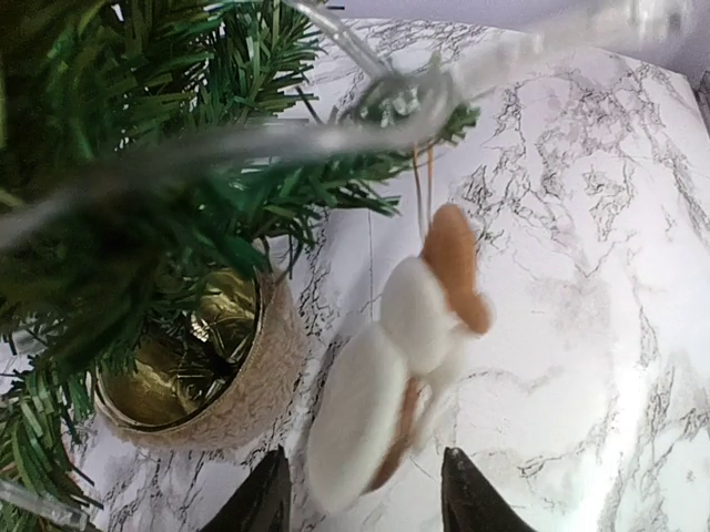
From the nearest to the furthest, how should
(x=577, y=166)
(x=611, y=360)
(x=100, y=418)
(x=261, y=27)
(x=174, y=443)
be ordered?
1. (x=261, y=27)
2. (x=174, y=443)
3. (x=611, y=360)
4. (x=100, y=418)
5. (x=577, y=166)

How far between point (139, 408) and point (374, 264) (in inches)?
6.07

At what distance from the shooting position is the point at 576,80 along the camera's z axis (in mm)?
312

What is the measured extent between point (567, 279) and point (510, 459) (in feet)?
0.353

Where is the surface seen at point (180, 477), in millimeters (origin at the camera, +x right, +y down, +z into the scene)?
(-101, 113, 171)

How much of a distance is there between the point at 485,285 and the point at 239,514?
178 millimetres

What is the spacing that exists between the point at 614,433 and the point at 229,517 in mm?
178

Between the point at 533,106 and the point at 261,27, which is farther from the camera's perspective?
the point at 533,106

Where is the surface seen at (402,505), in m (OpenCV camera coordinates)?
(0.019, 0.108, 0.150)

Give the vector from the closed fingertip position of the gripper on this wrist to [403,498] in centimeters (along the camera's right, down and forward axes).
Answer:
(1.8, 5.1, 5.9)

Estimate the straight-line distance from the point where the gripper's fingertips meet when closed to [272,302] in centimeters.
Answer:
7.7

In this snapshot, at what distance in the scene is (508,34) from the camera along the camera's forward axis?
15.23 inches

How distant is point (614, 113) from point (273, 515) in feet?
1.271

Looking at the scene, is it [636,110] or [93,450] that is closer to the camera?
[93,450]

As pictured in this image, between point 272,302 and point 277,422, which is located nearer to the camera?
point 272,302

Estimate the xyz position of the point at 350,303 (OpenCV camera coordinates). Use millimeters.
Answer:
(-7, 17, 215)

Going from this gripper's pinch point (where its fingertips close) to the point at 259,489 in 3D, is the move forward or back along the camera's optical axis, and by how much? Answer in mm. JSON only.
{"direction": "back", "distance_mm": 22}

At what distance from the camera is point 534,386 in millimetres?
170

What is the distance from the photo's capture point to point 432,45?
15.21 inches

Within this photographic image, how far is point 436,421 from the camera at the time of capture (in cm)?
17.0

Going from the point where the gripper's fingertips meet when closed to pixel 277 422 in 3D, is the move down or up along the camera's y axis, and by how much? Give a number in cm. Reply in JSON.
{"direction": "down", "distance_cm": 2.5}

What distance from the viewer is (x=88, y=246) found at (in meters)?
0.072

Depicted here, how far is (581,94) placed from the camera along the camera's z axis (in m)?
0.296

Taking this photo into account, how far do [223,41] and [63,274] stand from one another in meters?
0.082

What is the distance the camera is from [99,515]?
0.522 ft

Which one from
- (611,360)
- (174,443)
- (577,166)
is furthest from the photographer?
(577,166)

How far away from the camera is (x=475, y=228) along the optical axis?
0.750 feet
